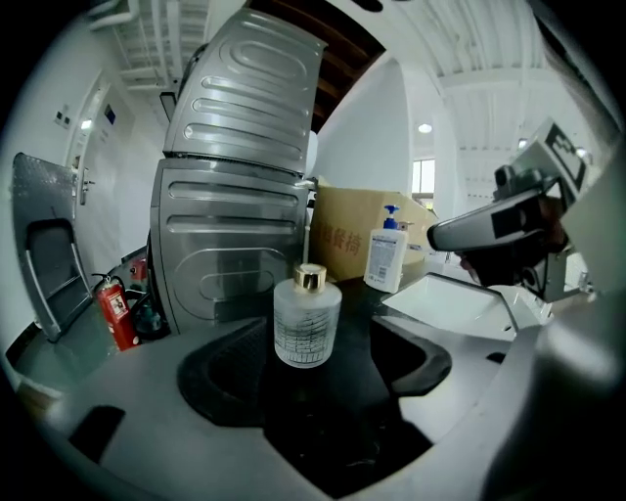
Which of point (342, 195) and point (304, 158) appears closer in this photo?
point (304, 158)

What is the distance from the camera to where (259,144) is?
39.1cm

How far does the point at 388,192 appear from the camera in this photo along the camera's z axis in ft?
1.60

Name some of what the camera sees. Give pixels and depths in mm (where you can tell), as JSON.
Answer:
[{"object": "red fire extinguisher", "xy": [117, 314]}, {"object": "cardboard box", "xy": [345, 243], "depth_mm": 640}, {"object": "white pump bottle", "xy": [386, 257], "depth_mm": 310}, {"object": "frosted bottle", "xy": [305, 329]}]

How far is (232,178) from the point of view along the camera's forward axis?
1.233 feet

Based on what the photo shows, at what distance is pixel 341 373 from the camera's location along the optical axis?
13.2cm

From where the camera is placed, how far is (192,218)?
0.34 m

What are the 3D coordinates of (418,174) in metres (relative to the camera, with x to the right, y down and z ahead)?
(4.610, -3.359, 5.440)

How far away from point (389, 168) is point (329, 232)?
2.590 feet

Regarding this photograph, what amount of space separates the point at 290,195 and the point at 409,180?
922 mm

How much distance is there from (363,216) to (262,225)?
38.3 cm

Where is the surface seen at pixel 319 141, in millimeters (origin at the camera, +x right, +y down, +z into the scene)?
(48, -1380, 1641)

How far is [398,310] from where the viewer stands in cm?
25.7

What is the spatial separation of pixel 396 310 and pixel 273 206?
45.4cm

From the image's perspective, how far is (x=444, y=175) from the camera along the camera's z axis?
123.0 cm

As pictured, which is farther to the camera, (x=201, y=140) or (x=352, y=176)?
(x=352, y=176)

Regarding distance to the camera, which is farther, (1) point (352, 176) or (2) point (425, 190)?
(2) point (425, 190)

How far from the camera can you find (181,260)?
339 mm
